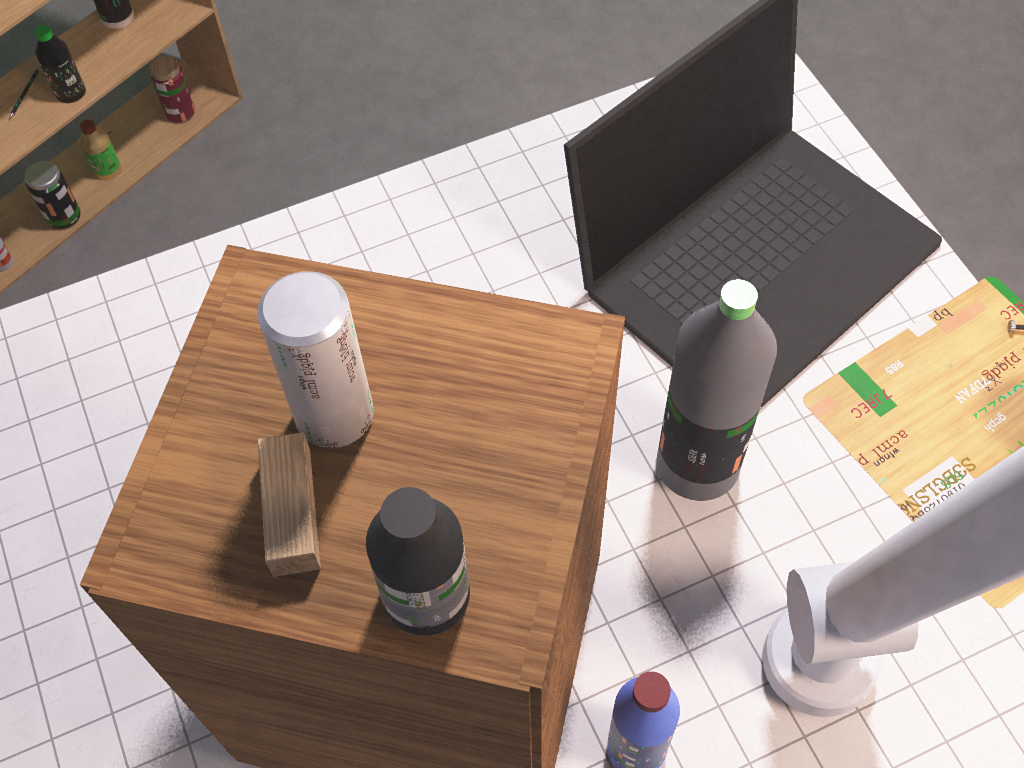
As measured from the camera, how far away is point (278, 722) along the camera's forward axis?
3.146 feet

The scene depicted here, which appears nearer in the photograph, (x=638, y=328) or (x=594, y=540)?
(x=594, y=540)

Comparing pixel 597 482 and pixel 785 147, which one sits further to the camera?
pixel 785 147

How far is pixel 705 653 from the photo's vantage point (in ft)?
3.889

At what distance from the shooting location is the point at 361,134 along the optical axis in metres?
2.710

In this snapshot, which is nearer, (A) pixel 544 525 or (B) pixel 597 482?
(A) pixel 544 525

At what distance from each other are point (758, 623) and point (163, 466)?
63.7 cm

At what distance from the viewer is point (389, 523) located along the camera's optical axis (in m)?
0.654

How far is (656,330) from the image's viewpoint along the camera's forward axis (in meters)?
1.360

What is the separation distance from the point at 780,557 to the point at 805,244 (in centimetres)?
38.7

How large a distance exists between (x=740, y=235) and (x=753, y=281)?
66mm

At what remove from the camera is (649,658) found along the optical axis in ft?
3.884

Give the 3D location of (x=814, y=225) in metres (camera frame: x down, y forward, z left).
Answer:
(-0.185, 1.429, -0.353)

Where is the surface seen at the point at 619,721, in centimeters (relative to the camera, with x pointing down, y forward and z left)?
(28.3, 102.7, -9.0)

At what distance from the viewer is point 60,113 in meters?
2.400

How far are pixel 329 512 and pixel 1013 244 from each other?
2110mm

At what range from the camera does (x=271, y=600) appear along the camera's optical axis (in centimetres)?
76.1

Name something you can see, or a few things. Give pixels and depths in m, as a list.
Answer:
- bottle (643, 722): 1.007 m
